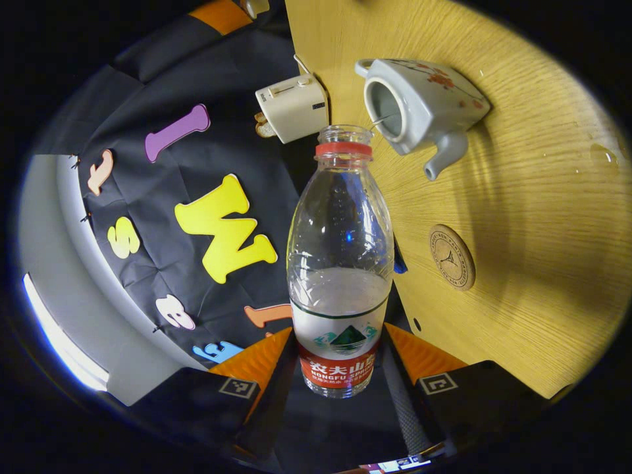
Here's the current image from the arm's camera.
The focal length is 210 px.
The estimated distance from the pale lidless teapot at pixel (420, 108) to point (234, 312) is 78.1 centimeters.
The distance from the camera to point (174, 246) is 62.1 centimeters.
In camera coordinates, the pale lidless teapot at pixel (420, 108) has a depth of 6.2 centimeters.
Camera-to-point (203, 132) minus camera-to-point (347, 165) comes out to 43.0 centimeters.
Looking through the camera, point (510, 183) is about 8.8 centimeters away.
